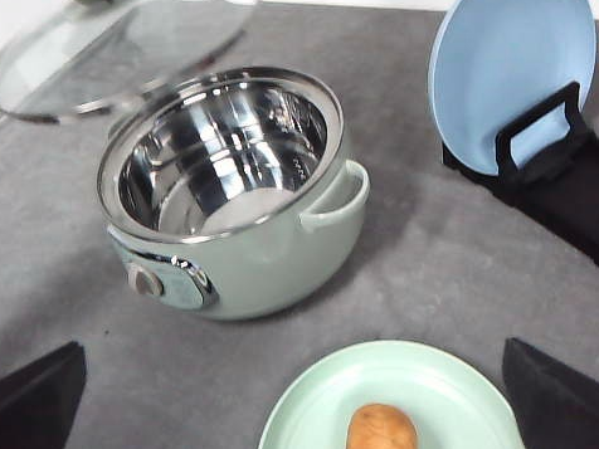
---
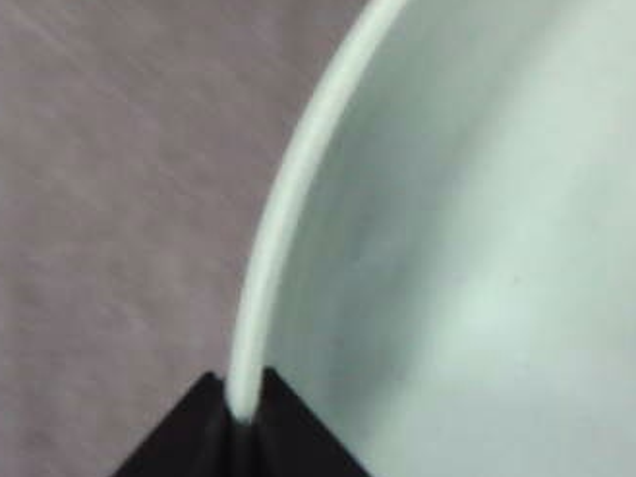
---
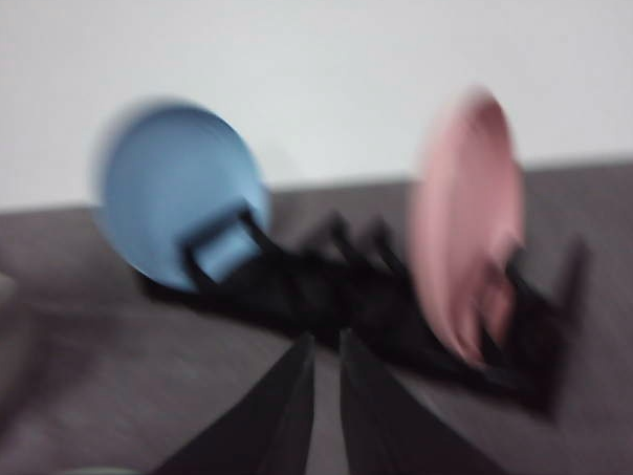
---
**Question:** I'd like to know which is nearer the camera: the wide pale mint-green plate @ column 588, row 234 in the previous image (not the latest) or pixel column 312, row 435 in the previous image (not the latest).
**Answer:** pixel column 312, row 435 in the previous image (not the latest)

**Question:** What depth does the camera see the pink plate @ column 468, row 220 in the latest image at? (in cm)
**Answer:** 37.5

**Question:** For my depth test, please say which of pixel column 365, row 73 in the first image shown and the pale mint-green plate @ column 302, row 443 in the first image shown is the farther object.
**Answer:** pixel column 365, row 73 in the first image shown

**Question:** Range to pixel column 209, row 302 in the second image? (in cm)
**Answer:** 27.4

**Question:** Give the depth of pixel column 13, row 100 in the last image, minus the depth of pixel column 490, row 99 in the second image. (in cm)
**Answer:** 59.9

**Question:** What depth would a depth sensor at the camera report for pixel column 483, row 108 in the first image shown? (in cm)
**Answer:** 57.1

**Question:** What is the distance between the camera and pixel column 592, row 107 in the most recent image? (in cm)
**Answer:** 66.8

